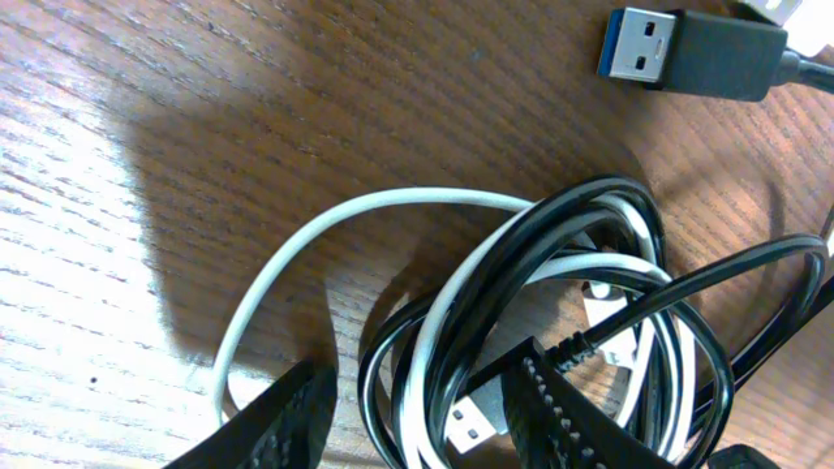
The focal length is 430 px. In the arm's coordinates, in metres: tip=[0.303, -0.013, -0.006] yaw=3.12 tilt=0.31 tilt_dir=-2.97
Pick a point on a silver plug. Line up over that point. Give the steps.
Silver plug: at (472, 424)
Spot straight below the gripper: (416, 385)
Gap right in the picture ≈ 0.014 m
Gap up in the picture ≈ -0.014 m
Picture right, in the arm's axes = (cos(yaw), sin(yaw)) = (cos(3.12), sin(3.12)) = (-1.000, 0.022)
Picture up, in the arm's axes = (-sin(yaw), cos(yaw)) = (-0.022, -1.000)
Move = gap right × picture right + gap up × picture up = 0.014 × (-1.000, 0.022) + (-0.014) × (-0.022, -1.000) = (-0.014, 0.014) m
Target = tip + move = (0.303, -0.013) + (-0.014, 0.014) = (0.289, 0.001) m
Distance to move = √((-0.014)² + 0.014²) = 0.01980 m
Lined up to begin with (within 0.02 m)? 0.01980 < 0.02, so yes
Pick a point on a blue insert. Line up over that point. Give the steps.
Blue insert: at (610, 39)
Spot straight below the gripper: (416, 385)
Gap right in the picture ≈ 0.039 m
Gap up in the picture ≈ 0.072 m
Picture right, in the arm's axes = (cos(yaw), sin(yaw)) = (cos(3.12), sin(3.12)) = (-1.000, 0.022)
Picture up, in the arm's axes = (-sin(yaw), cos(yaw)) = (-0.022, -1.000)
Move = gap right × picture right + gap up × picture up = 0.039 × (-1.000, 0.022) + 0.072 × (-0.022, -1.000) = (-0.041, -0.071) m
Target = tip + move = (0.303, -0.013) + (-0.041, -0.071) = (0.262, -0.084) m
Distance to move = √((-0.041)² + (-0.071)²) = 0.082 m
Lined up to begin with (within 0.02 m)? 0.082 ≥ 0.02, so no
